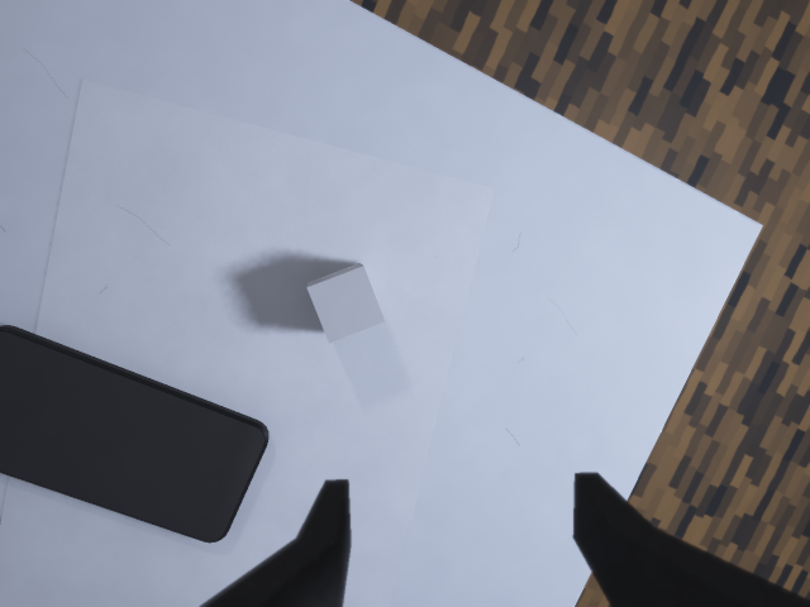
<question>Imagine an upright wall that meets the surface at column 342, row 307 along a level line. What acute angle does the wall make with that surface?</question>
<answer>About 90°</answer>
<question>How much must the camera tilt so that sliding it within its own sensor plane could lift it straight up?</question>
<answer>About 79°</answer>
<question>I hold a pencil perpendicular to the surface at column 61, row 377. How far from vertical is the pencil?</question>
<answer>About 0°</answer>
